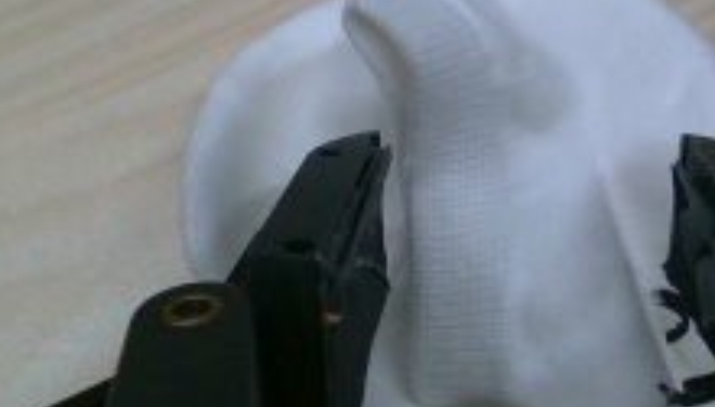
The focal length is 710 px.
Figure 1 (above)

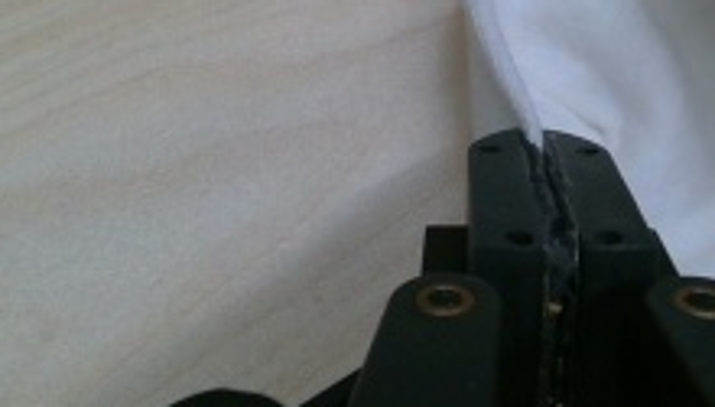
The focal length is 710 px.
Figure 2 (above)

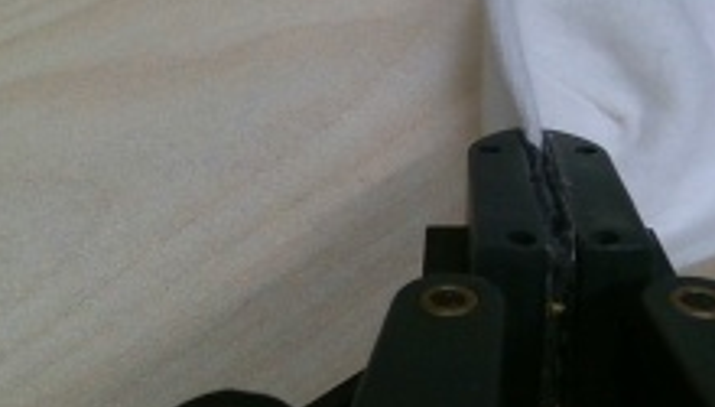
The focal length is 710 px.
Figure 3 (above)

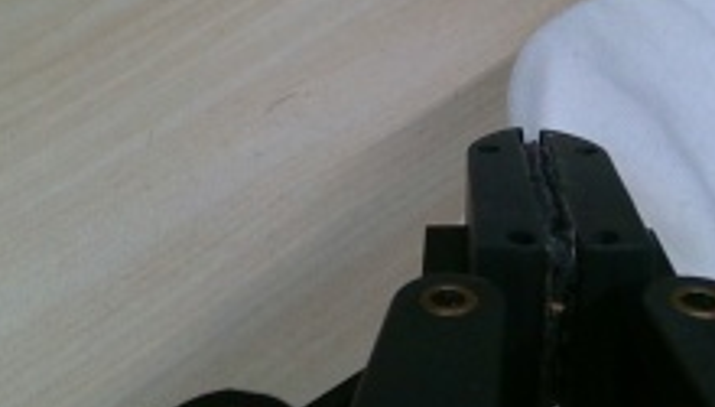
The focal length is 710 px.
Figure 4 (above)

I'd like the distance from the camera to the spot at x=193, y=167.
175 mm
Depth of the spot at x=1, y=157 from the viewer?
173 mm
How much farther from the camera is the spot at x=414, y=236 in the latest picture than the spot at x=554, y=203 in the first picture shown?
79 mm
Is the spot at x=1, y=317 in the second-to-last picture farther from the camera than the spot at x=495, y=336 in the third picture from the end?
yep
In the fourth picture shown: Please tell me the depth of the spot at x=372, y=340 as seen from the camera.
160 mm
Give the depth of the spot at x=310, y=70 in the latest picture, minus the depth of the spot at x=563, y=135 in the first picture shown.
93 mm
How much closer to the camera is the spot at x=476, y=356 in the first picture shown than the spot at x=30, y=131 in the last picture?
77 mm
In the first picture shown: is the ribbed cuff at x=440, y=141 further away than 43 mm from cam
yep
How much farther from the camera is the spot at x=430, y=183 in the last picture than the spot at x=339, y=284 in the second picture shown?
60 mm
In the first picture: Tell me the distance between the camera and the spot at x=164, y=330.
68 mm
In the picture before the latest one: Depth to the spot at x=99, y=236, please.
113 mm
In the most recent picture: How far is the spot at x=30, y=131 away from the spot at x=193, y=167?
38 mm
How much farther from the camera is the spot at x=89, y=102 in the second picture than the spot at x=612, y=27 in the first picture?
21 mm
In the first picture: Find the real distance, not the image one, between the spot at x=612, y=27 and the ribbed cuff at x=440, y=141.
35 mm
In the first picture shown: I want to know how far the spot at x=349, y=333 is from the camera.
78 mm
